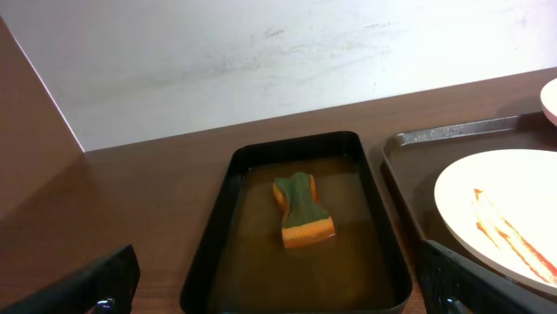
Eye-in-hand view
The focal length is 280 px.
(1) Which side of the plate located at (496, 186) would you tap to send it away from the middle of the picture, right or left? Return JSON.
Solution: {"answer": "left"}
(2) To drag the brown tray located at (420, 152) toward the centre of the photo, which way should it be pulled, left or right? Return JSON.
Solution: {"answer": "left"}
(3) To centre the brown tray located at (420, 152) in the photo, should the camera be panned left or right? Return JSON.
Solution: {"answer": "right"}
